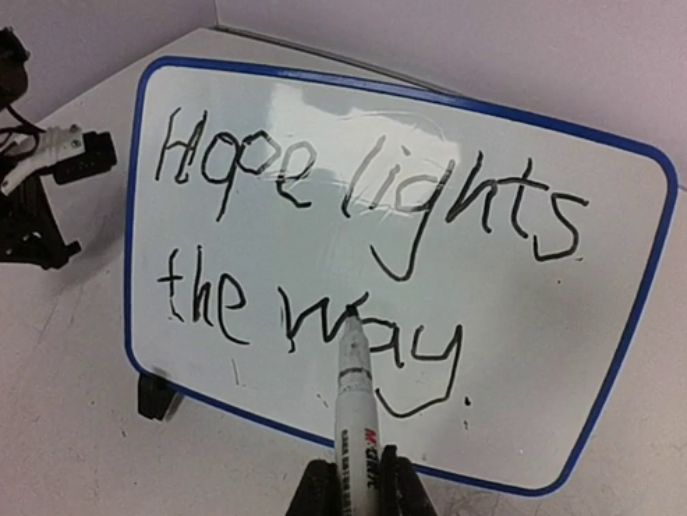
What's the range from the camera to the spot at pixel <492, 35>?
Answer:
Around 0.530 m.
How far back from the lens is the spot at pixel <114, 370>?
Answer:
Around 0.343 m.
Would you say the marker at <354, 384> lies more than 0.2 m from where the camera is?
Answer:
No.
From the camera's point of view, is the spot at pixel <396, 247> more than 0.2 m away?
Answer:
Yes.
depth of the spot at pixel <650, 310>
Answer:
Around 0.359 m.
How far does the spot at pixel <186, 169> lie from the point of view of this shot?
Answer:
Around 0.265 m.
